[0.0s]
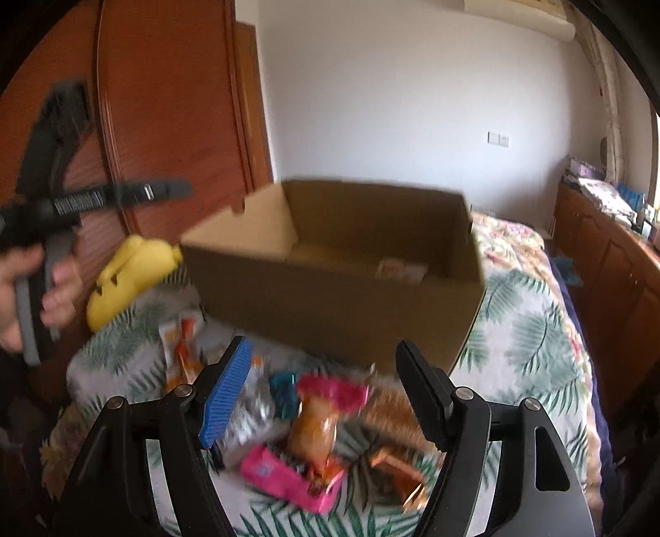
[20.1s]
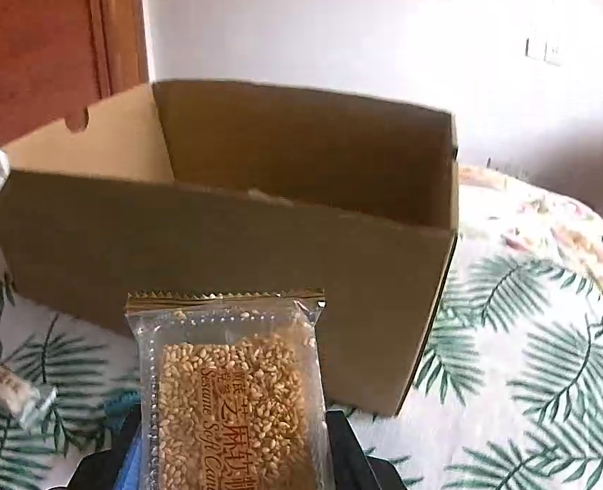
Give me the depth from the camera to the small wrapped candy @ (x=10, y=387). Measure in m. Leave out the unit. 0.210
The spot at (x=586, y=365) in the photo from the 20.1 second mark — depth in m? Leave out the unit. 0.278
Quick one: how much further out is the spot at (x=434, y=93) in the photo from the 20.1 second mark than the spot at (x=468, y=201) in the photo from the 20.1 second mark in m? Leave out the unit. 0.751
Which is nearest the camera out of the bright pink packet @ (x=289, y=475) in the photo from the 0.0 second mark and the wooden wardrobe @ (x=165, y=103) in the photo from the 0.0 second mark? bright pink packet
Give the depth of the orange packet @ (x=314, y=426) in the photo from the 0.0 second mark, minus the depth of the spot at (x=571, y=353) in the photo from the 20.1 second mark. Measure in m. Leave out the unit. -0.123
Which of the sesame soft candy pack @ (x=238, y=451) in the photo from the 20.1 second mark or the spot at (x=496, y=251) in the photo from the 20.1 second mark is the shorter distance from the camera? sesame soft candy pack @ (x=238, y=451) in the photo from the 20.1 second mark
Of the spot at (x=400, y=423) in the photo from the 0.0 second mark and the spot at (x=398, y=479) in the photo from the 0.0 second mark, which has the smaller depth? spot at (x=398, y=479) in the photo from the 0.0 second mark
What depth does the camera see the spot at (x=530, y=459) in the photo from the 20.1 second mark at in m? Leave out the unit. 0.212
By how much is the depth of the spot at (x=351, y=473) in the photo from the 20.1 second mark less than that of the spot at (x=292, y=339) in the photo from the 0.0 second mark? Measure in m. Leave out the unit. 0.180
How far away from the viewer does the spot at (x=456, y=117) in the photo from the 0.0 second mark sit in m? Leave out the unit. 1.405
